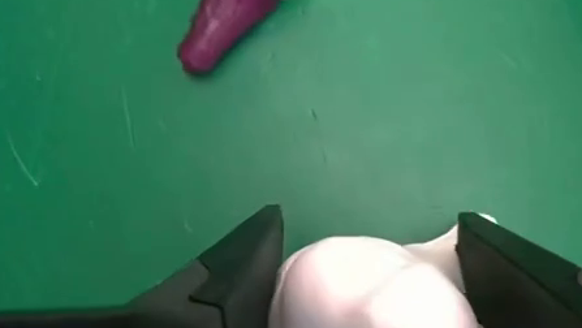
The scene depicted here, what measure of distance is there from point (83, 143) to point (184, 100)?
37mm

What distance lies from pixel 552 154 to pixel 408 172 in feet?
0.159

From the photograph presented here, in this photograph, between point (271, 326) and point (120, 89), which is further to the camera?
point (120, 89)

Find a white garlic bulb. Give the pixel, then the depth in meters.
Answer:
[370,316], 0.079 meters

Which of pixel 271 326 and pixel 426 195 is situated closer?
pixel 271 326

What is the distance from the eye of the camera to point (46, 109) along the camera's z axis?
16.0 cm

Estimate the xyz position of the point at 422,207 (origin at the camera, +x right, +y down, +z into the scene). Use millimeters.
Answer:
(42, 14, 132)

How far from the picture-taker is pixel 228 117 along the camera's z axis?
14.9 cm

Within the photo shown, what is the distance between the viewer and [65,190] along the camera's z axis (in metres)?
0.151

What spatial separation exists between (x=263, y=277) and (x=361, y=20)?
4.18 inches

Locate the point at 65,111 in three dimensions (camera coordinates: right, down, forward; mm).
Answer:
(-79, -19, 159)

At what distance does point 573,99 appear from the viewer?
0.437 ft

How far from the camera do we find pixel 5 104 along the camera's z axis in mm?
162

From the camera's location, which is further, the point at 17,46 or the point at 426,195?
the point at 17,46

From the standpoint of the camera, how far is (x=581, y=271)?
69 mm

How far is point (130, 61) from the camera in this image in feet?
0.526

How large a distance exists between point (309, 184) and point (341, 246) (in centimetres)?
4.5

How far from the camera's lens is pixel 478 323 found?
0.092 m
